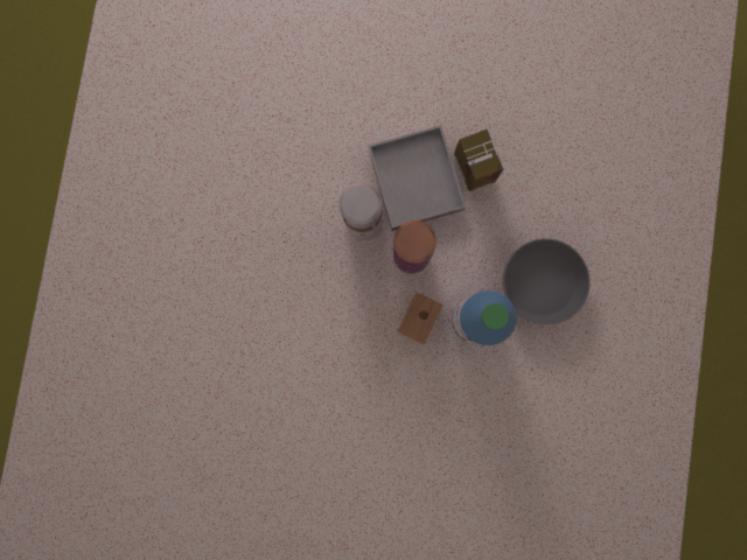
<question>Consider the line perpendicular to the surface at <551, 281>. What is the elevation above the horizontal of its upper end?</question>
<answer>90 deg</answer>
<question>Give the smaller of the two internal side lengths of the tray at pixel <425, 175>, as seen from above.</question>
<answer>4.0 in</answer>
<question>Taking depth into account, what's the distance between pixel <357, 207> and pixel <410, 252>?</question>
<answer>3.4 in</answer>
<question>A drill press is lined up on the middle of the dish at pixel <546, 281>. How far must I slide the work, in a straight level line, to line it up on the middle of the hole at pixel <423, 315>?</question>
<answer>6.8 in</answer>
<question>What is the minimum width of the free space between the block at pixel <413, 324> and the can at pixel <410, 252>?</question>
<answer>1.1 in</answer>
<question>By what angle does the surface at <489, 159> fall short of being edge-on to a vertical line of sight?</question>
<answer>90 deg</answer>
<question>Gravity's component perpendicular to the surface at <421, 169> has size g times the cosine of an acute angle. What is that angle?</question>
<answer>0 deg</answer>
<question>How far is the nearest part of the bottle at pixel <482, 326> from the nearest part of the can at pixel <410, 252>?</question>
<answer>2.8 in</answer>
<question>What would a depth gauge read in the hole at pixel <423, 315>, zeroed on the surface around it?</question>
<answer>0.3 in</answer>
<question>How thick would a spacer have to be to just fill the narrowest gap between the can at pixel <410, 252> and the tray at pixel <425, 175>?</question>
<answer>0.6 in</answer>
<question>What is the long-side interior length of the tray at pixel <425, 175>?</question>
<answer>4.6 in</answer>
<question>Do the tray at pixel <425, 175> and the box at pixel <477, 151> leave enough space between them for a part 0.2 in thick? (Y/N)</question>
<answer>Y</answer>
